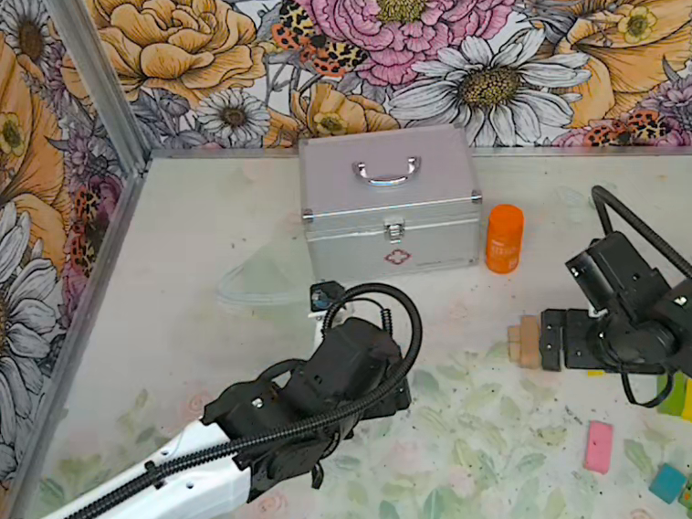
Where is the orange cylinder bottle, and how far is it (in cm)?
(504, 224), 102.4 cm
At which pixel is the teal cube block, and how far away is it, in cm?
(665, 482), 86.9 cm
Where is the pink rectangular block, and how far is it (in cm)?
(599, 440), 90.5 cm
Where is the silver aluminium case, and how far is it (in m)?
(397, 200), 0.964 m
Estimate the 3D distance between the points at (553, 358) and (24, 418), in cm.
72.3
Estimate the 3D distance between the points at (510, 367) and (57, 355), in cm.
67.3
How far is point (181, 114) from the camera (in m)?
1.216
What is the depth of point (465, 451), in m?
0.895
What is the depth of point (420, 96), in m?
1.192
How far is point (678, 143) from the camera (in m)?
1.279
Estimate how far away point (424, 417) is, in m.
0.925
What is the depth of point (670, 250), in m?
0.575
